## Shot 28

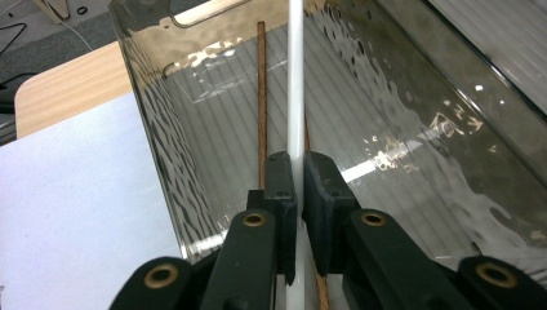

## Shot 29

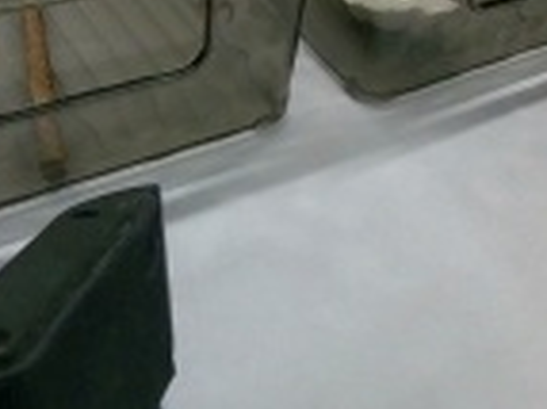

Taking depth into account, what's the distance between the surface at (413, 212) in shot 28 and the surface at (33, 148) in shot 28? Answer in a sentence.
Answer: The vector from the surface at (413, 212) in shot 28 to the surface at (33, 148) in shot 28 has a length of 318 mm.
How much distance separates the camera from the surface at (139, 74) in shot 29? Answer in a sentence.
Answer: The surface at (139, 74) in shot 29 appears at a camera distance of 268 mm.
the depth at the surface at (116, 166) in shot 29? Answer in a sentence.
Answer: The depth of the surface at (116, 166) in shot 29 is 240 mm.
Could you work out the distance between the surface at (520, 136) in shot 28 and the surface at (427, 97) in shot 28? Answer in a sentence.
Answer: In the real scene, the surface at (520, 136) in shot 28 and the surface at (427, 97) in shot 28 are separated by 48 mm, point to point.
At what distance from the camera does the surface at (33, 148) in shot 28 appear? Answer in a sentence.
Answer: The surface at (33, 148) in shot 28 sits 248 mm from the camera.
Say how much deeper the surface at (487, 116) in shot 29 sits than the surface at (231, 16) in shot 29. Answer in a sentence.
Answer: The additional distance from the camera to the surface at (487, 116) in shot 29, beyond the surface at (231, 16) in shot 29, is 57 mm.
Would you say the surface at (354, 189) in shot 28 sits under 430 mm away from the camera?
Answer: yes
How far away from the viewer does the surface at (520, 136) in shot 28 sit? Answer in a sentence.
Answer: Along the camera's viewing axis, the surface at (520, 136) in shot 28 is 140 mm out.
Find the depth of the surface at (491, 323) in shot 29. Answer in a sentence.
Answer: The surface at (491, 323) in shot 29 has a depth from the camera of 219 mm.
